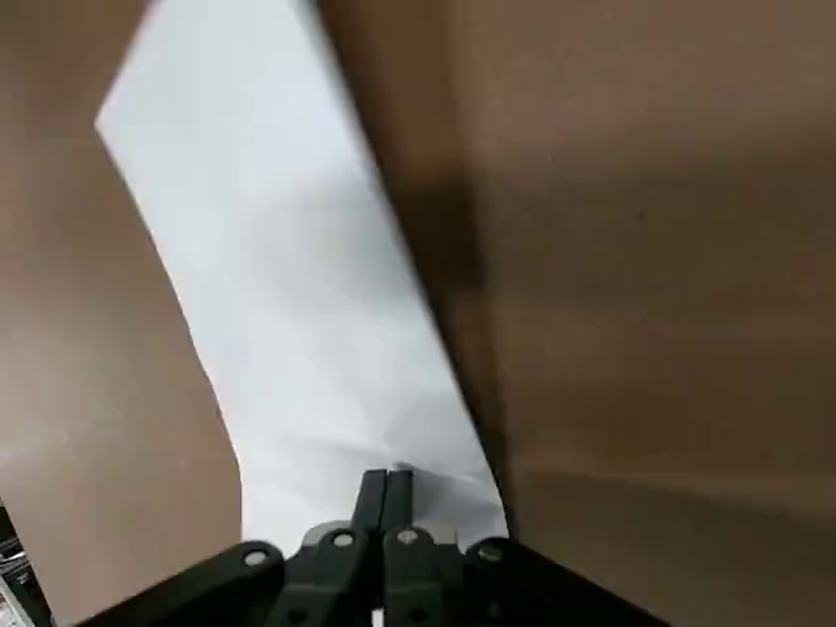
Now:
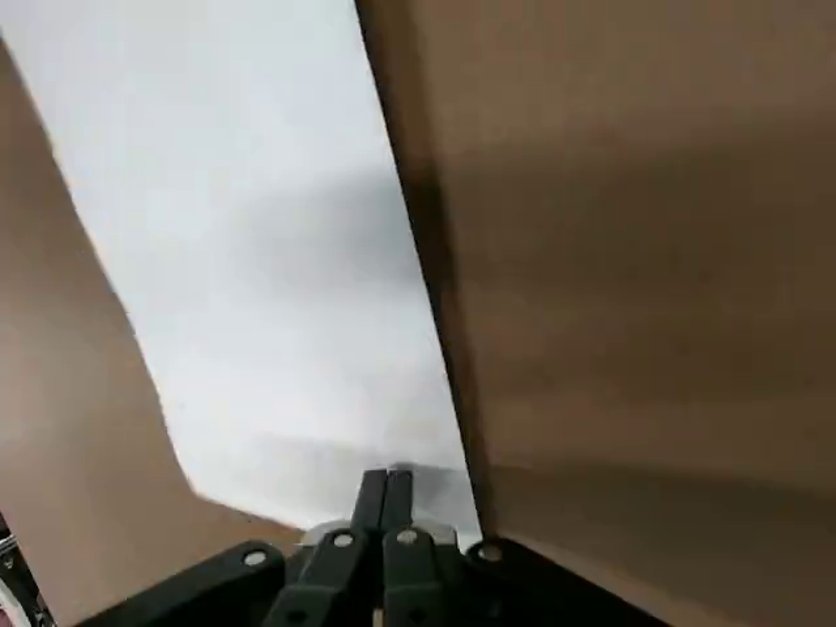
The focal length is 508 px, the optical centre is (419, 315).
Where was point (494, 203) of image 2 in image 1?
[549, 352]
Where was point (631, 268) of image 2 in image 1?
[699, 440]
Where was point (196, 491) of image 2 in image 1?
hidden
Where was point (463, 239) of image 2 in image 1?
[514, 381]
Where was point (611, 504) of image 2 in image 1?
out of view
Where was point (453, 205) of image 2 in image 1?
[505, 347]
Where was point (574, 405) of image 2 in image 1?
[631, 560]
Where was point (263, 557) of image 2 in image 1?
on the gripper
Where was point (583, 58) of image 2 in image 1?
[652, 231]
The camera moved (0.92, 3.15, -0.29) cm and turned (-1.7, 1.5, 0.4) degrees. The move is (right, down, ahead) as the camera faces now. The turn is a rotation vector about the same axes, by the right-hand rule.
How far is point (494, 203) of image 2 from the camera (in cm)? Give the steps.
Match in image 1: (549, 352)
Lens distortion: small
Corrected for the turn = (549, 352) rotated by (1.7, -1.5, -0.4) degrees = (535, 336)
Parallax in y = 336 - 203 = 133 px
Pixels from centre = 336 - 315 = 21 px
Depth = (focal length * move down - pixels from centre * move ahead) / parallax = (508 * 3.15 - 21 * (-0.29)) / 133 = (1600.2 - (-6.09)) / 133 = 1606.29 / 133 = 12.1 cm
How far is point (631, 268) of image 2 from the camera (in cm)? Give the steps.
Match in image 1: (699, 440)
Lens distortion: small
Corrected for the turn = (699, 440) rotated by (1.7, -1.5, -0.4) degrees = (681, 421)
Parallax in y = 421 - 268 = 153 px
Pixels from centre = 421 - 315 = 106 px
Depth = (focal length * move down - pixels from centre * move ahead) / parallax = (508 * 3.15 - 106 * (-0.29)) / 153 = (1600.2 - (-30.74)) / 153 = 1630.94 / 153 = 10.7 cm
